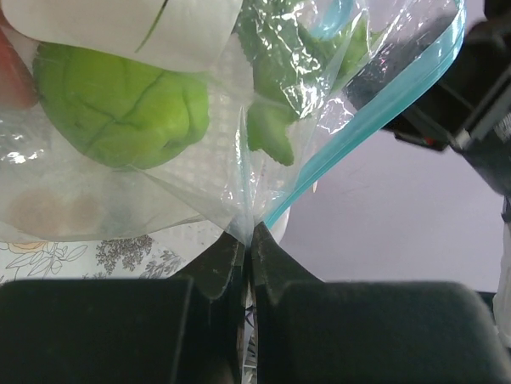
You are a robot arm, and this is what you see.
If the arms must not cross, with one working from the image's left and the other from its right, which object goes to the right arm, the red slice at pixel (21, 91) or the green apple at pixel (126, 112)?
the green apple
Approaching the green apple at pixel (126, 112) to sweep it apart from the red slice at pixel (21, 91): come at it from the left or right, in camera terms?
left
